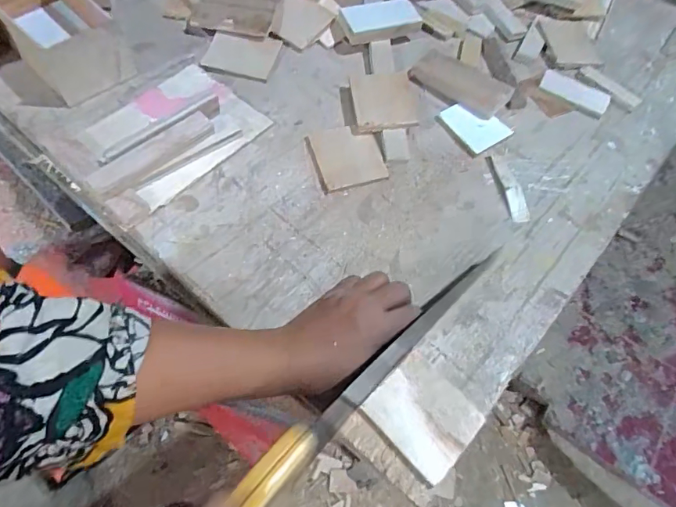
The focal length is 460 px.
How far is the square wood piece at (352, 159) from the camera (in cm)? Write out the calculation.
Opposite edges: (314, 166), (380, 147)
True size ≈ 7.7 cm
Size in pixels = √((380 - 314)² + (166 - 147)²) = 69 px
Depth = focal length · true size / size in pixels = 460 · 7.7 / 69 = 51.3 cm
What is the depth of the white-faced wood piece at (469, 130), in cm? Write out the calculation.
Opposite edges: (452, 105), (493, 146)
True size ≈ 7.2 cm
Size in pixels = √((493 - 452)² + (146 - 105)²) = 58 px
Depth = focal length · true size / size in pixels = 460 · 7.2 / 58 = 57.1 cm
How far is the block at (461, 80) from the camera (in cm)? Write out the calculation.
Opposite edges: (417, 61), (505, 105)
True size ≈ 12.6 cm
Size in pixels = √((505 - 417)² + (105 - 61)²) = 98 px
Depth = focal length · true size / size in pixels = 460 · 12.6 / 98 = 59.1 cm
